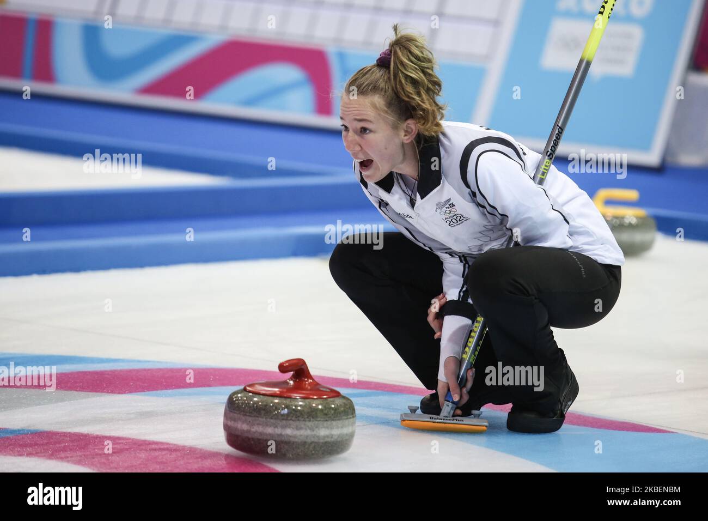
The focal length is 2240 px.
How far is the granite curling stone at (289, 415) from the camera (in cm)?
450.8
